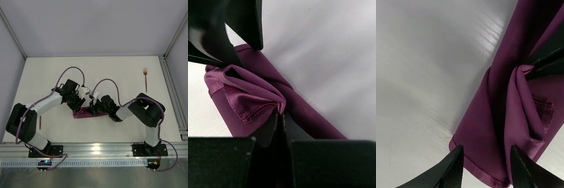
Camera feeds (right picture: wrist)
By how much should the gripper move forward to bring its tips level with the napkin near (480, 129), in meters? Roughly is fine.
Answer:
0.02 meters in the pointing direction.
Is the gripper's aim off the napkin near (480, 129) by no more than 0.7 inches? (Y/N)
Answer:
Y.
